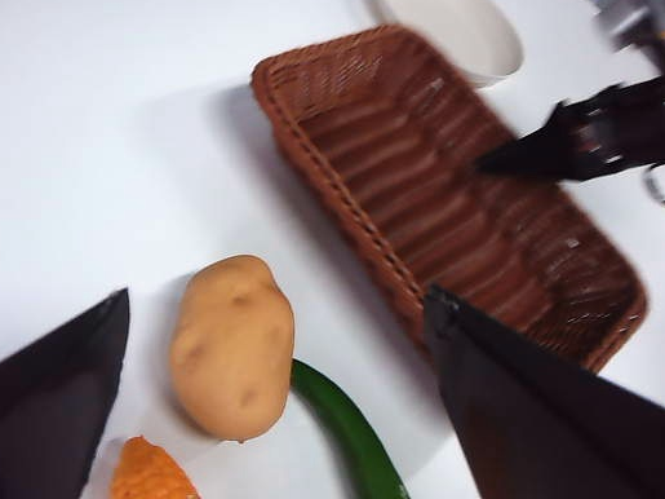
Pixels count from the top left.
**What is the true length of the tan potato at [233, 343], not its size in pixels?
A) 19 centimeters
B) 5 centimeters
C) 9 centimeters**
C

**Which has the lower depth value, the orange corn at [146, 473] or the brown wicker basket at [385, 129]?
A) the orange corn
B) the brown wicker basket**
A

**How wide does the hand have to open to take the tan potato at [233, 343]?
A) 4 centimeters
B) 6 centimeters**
B

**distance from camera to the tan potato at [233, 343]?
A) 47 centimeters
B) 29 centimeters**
B

